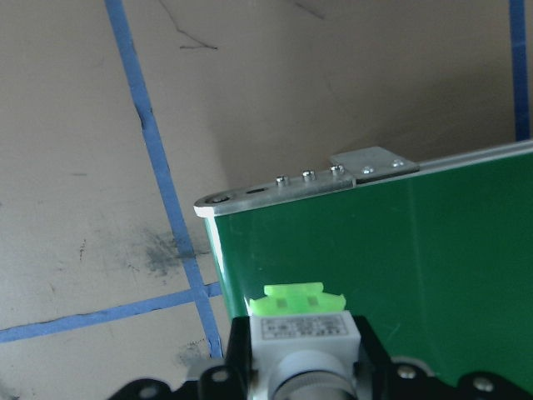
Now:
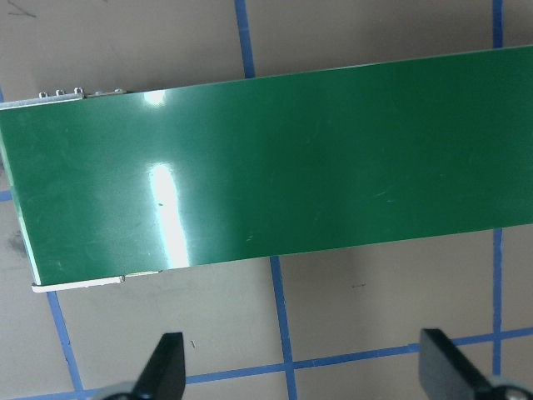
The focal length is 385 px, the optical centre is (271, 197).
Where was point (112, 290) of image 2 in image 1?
out of view
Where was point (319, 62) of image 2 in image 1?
out of view
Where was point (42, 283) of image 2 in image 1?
out of view
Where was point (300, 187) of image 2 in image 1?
out of view
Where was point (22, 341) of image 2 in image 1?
out of view
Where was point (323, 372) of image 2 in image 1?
out of view
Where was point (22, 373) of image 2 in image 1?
out of view
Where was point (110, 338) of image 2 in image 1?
out of view
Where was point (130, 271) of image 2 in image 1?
out of view
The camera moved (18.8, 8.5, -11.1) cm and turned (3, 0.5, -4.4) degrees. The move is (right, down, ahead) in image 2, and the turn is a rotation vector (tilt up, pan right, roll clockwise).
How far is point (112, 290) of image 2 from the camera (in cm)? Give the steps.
Same point in image 1: out of view, so can't triangulate
Estimated depth ≈ 41.1 cm
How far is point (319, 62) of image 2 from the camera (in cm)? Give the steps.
Same point in image 1: out of view, so can't triangulate
Estimated depth ≈ 36.9 cm
